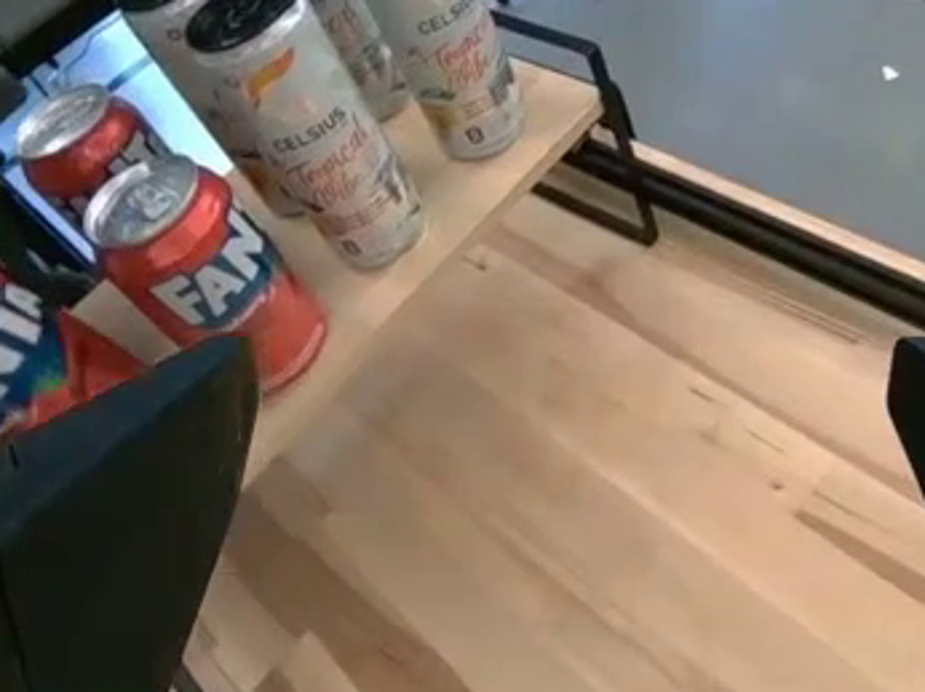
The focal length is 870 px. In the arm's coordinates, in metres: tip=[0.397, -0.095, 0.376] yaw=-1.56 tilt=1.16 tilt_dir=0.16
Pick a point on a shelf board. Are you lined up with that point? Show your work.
Shelf board: pixel (343, 337)
Going straight down, the gripper lands: below the picture
Error right in the picture ≈ -0.183 m
Error up in the picture ≈ 0.210 m
Picture right, in the arm's axes = (cos(yaw), sin(yaw)) = (cos(-1.56), sin(-1.56)) = (0.011, -1.000)
Picture up, in the arm's axes = (-sin(yaw), cos(yaw)) = (1.000, 0.011)
Move = error right · picture right + error up · picture up = -0.183 · (0.011, -1.000) + 0.210 · (1.000, 0.011) = (0.208, 0.185) m
New position = tip + move = (0.397, -0.095) + (0.208, 0.185) = (0.605, 0.090) m
Distance to move = √(0.208² + 0.185²) = 0.278 m
Lined up (within 0.02 m)? 0.278 ≥ 0.02, so no
